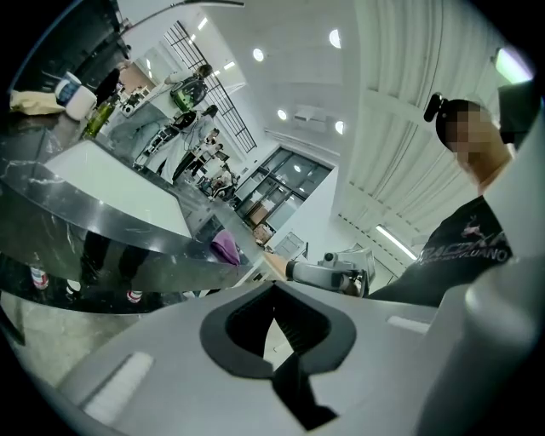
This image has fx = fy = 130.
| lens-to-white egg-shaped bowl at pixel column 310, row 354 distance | not in the image |
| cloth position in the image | column 226, row 248 |
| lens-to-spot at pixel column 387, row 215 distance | 2.19 m |
